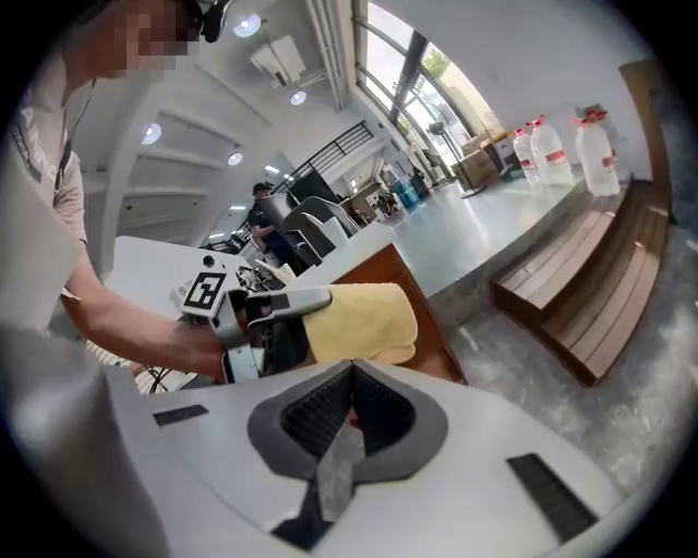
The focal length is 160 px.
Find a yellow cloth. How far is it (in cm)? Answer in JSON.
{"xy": [369, 320], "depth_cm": 21.2}
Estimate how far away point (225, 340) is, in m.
0.15
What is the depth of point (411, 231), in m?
2.20
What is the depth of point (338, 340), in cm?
21.0
